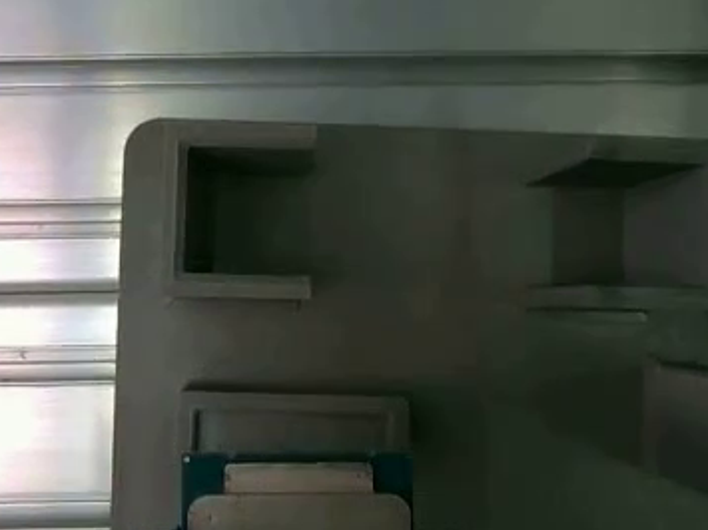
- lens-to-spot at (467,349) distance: 216 millimetres
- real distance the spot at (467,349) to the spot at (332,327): 37 millimetres
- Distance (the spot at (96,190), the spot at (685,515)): 182 millimetres
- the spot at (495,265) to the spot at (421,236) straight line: 21 millimetres
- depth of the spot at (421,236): 215 millimetres
